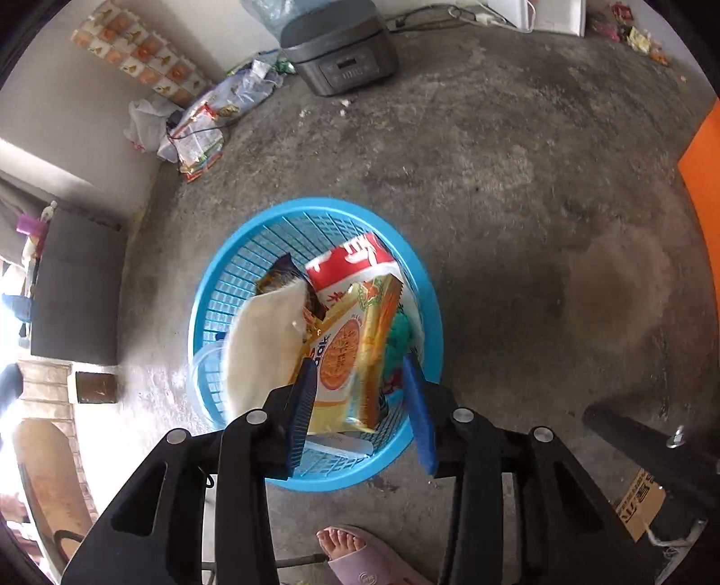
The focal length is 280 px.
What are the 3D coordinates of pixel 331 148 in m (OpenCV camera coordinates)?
(-0.053, -0.306, 0.511)

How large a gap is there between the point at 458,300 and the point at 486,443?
1.066 feet

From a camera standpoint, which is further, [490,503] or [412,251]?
[412,251]

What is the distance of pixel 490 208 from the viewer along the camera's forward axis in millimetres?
374

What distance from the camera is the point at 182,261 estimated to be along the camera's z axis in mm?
634

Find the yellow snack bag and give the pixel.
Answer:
(355, 355)

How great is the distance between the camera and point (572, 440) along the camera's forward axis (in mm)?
266

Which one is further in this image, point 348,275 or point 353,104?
point 353,104

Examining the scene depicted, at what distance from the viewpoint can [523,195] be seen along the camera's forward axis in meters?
0.356

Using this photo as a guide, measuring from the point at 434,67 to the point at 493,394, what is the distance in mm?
685

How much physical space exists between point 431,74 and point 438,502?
0.828 metres

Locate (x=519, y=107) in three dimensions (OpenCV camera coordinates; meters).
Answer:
(0.317, -0.372, 0.379)

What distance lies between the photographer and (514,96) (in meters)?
0.385

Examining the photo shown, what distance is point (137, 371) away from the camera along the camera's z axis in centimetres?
66.4

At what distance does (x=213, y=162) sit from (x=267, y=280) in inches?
25.72

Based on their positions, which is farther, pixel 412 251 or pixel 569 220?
pixel 569 220

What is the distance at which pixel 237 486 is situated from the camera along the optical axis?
0.049 meters

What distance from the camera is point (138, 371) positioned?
2.171ft
